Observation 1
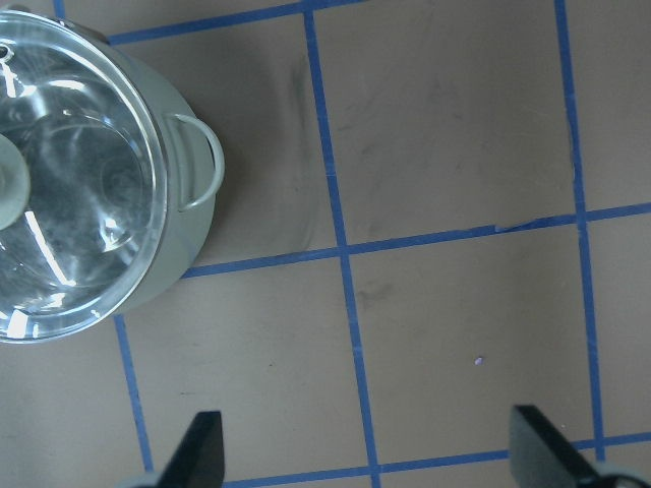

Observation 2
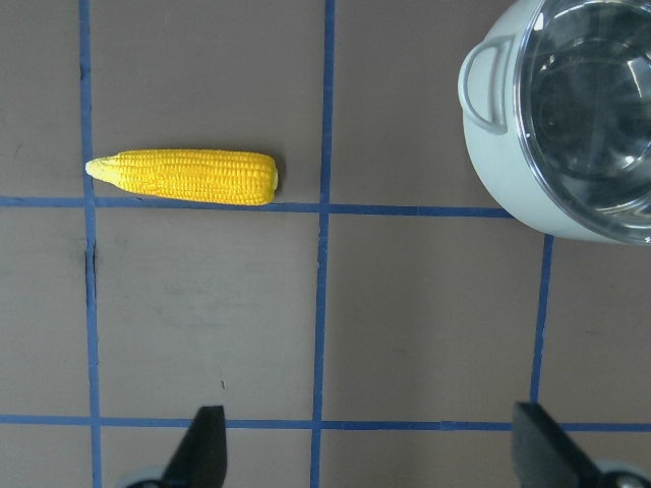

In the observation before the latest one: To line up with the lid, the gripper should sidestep left.
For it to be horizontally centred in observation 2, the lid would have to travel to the left.
